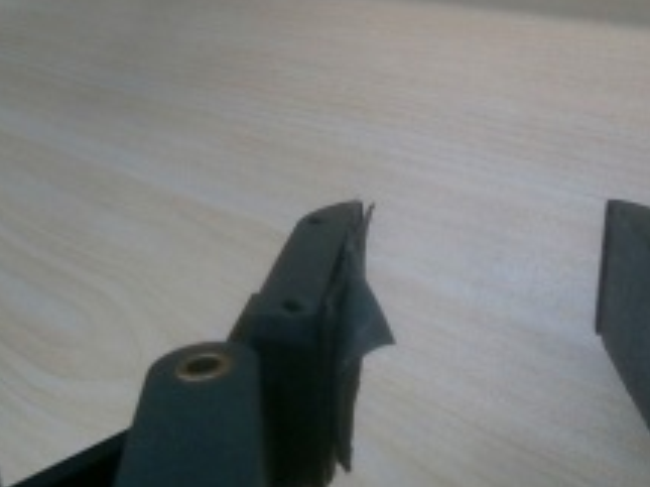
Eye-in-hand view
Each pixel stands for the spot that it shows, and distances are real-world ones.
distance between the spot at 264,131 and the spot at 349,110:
28 millimeters.
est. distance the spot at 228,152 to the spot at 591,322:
121 millimeters.
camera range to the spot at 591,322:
132 millimeters.
